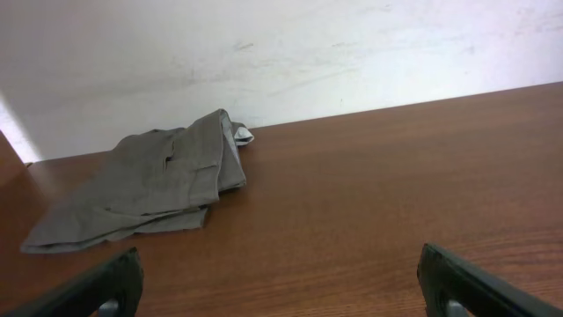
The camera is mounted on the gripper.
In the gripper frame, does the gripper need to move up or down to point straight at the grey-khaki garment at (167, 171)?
Down.
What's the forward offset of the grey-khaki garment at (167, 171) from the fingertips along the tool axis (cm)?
31.0 cm.
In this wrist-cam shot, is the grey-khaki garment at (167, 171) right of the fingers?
Nope.
